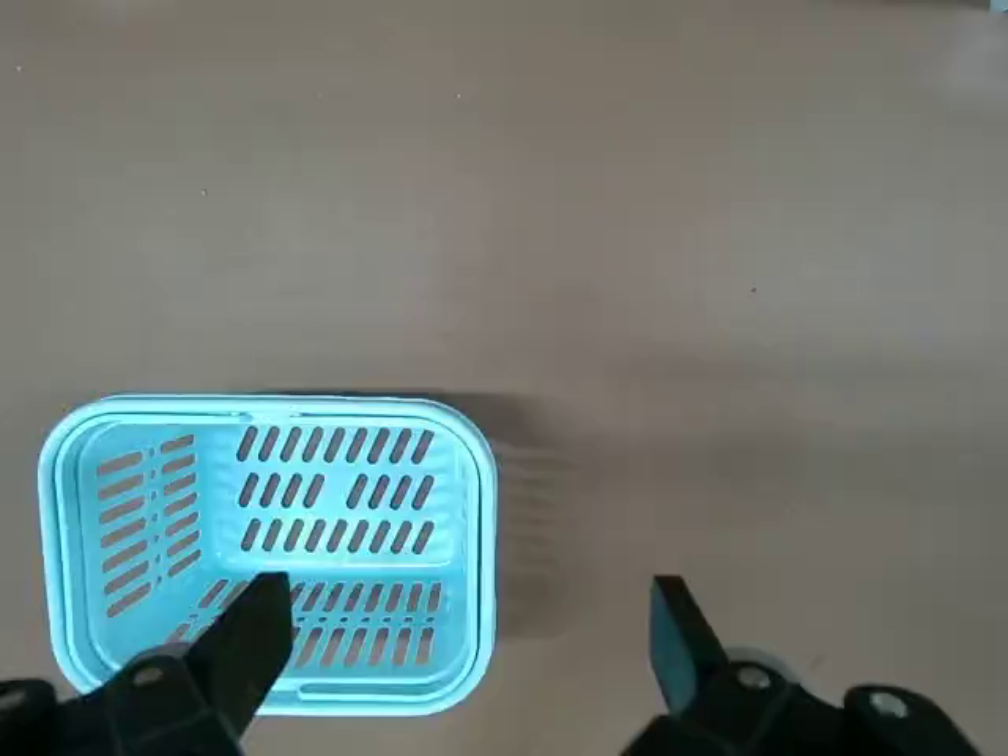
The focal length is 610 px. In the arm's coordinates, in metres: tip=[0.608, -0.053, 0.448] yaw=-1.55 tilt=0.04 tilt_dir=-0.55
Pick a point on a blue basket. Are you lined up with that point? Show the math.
Blue basket: at (474, 552)
Going straight down, the gripper lands at: (495, 396)
Error right in the image ≈ -0.014 m
Error up in the image ≈ -0.094 m
Image right, in the arm's axes = (cos(yaw), sin(yaw)) = (cos(-1.55), sin(-1.55)) = (0.021, -1.000)
Image up, in the arm's axes = (-sin(yaw), cos(yaw)) = (1.000, 0.021)
Move = error right · image right + error up · image up = -0.014 · (0.021, -1.000) + (-0.094) · (1.000, 0.021) = (-0.094, 0.012) m
New position = tip + move = (0.608, -0.053) + (-0.094, 0.012) = (0.514, -0.041) m
Length of the move = √((-0.094)² + 0.012²) = 0.095 m
Lined up (within 0.02 m)? 0.095 ≥ 0.02, so no
